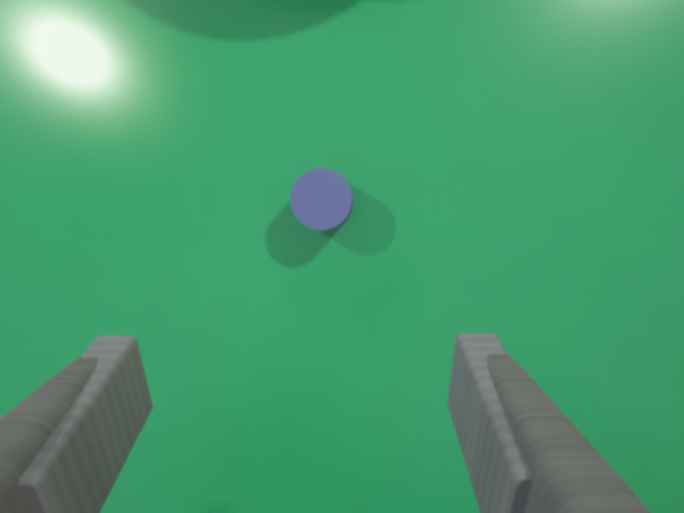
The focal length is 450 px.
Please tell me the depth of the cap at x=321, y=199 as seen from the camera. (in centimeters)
20.1cm.
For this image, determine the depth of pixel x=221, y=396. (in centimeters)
23.1cm.
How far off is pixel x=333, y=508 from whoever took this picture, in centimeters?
23.1cm.
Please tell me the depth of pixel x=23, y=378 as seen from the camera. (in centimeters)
23.7cm.
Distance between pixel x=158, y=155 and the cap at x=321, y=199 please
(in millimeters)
90mm.
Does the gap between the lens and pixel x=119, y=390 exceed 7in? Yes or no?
No.
